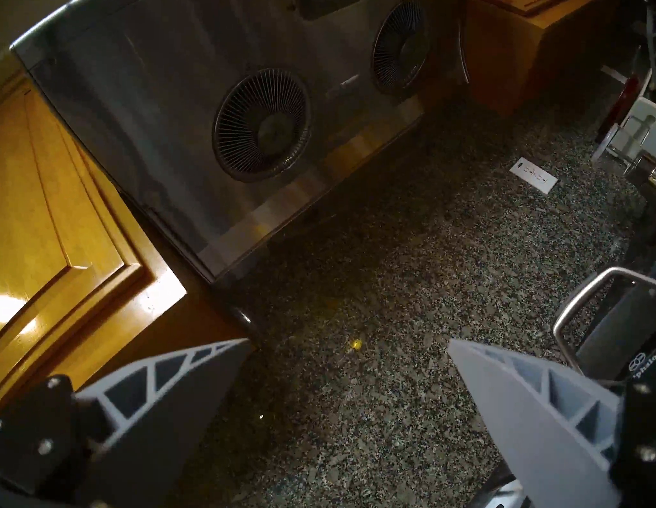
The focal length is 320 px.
Measured from the camera, the spot at 402,88 is 74 centimeters away.
Measured from the camera, the spot at 541,19 is 62 centimeters away.
Measured from the camera, the spot at 542,356 is 53 centimeters away.
Measured from the camera, the spot at 78,69 is 31 centimeters away.
Measured from the camera, the spot at 161,267 is 38 centimeters away.
